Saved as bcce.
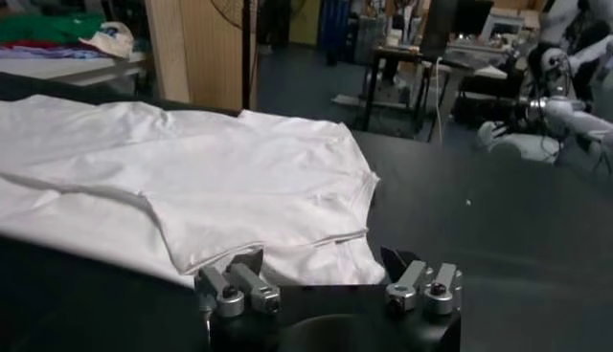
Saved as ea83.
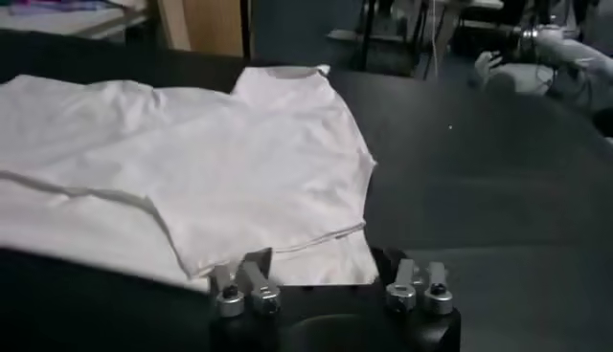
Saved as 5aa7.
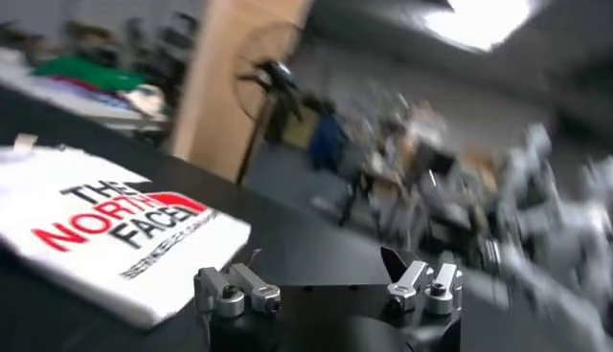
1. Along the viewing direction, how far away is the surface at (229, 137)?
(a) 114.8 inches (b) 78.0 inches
b
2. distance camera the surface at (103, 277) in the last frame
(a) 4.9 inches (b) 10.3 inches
b
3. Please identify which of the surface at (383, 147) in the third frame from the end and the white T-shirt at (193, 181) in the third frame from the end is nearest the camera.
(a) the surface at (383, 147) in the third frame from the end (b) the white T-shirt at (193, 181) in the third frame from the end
b
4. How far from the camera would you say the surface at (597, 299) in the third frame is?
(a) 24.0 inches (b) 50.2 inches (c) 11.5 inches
b
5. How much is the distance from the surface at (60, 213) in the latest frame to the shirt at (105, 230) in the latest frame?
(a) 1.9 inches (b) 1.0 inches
a
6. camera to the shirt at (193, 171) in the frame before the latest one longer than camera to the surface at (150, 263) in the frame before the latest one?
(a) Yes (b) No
a
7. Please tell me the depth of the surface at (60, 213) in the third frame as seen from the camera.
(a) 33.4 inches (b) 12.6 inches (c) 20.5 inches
b
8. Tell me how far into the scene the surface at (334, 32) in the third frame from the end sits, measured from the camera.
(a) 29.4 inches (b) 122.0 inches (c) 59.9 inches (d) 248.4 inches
d
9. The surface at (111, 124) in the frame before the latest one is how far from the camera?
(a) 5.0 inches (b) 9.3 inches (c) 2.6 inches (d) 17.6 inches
d
